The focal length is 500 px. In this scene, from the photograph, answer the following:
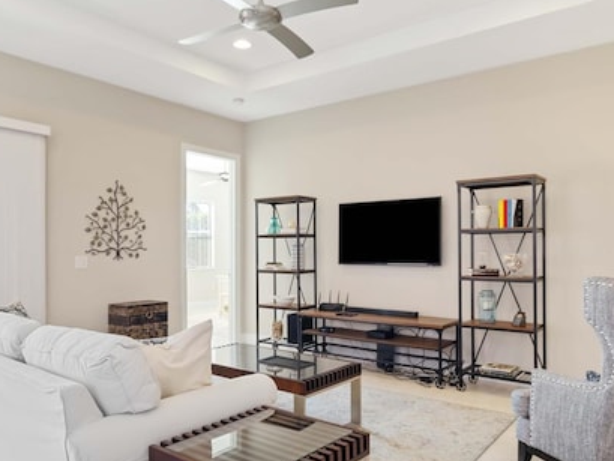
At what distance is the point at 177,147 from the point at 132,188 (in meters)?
0.81

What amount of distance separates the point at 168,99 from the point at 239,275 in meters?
2.36

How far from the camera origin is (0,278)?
4.14m

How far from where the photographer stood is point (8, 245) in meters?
4.21

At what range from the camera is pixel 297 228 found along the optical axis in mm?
5750

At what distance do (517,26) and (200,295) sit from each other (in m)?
7.47

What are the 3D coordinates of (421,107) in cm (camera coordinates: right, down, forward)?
(117, -126, 530)

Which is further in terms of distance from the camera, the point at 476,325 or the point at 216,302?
the point at 216,302

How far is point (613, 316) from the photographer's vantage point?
222 centimetres

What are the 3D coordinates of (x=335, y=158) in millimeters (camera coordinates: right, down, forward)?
(323, -826, 5898)

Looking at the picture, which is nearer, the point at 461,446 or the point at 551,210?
the point at 461,446

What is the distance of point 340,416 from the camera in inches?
145

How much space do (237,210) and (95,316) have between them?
2405 millimetres

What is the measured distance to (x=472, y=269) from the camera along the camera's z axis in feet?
15.5

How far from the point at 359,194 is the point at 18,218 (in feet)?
11.2

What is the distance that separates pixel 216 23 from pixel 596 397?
12.7 feet

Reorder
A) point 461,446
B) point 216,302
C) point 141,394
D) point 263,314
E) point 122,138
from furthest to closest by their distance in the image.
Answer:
1. point 216,302
2. point 263,314
3. point 122,138
4. point 461,446
5. point 141,394

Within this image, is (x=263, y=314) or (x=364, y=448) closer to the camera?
(x=364, y=448)

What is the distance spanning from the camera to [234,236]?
260 inches

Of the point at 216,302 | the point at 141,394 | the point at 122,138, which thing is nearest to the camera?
the point at 141,394

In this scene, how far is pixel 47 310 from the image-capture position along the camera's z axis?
451 centimetres

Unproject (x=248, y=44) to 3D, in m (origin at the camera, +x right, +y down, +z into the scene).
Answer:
(-0.54, -1.69, 4.68)

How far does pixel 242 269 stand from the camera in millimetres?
6650
